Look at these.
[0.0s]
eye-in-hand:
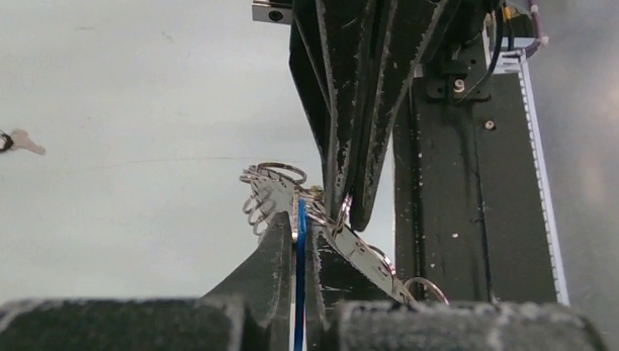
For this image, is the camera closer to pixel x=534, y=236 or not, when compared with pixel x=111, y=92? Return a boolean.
true

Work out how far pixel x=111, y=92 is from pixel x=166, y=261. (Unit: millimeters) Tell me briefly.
They're about 222 mm apart.

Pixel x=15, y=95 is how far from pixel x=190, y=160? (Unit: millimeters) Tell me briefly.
It's about 245 mm.

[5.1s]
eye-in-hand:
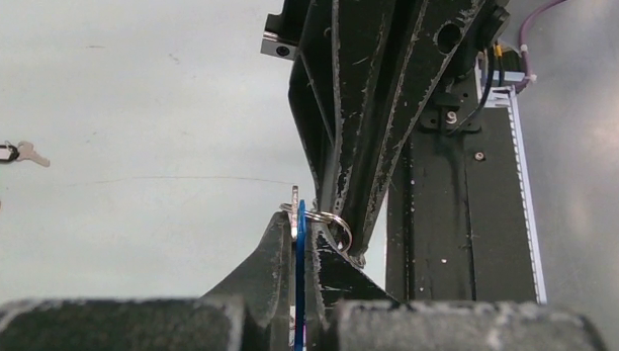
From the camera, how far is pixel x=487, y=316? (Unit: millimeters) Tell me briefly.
34 mm or so.

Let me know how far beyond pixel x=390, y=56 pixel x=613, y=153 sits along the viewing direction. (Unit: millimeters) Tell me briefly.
Around 349 mm deeper.

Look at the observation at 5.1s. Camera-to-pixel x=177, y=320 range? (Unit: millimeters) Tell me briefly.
Roughly 33 mm.

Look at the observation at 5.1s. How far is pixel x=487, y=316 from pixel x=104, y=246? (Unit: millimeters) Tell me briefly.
Roughly 484 mm.

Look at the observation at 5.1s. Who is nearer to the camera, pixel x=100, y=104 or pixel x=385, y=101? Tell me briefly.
It looks like pixel x=385, y=101 is nearer.

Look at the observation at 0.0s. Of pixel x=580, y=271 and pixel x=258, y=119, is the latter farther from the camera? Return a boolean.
true

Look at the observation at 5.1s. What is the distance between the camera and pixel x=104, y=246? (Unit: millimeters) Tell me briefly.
Depth: 456 mm.

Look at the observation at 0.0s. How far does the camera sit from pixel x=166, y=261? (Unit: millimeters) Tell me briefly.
Approximately 429 mm.

